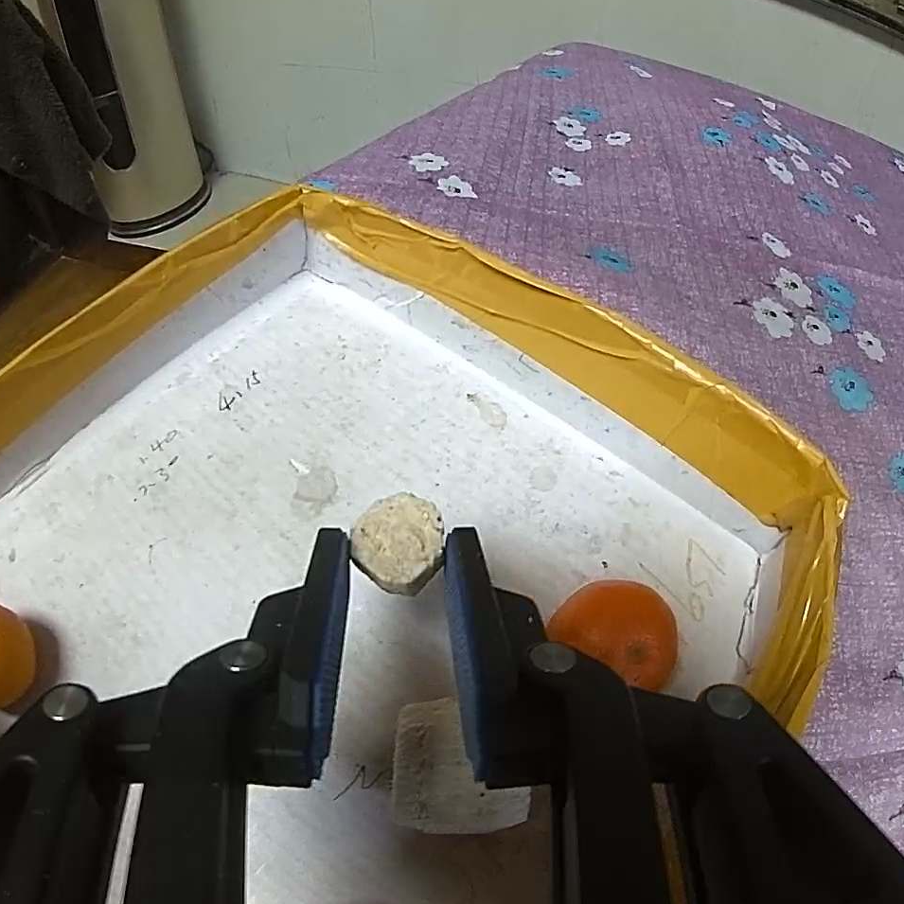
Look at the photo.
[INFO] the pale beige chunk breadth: 20 millimetres
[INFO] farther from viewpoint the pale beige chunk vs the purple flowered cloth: The purple flowered cloth
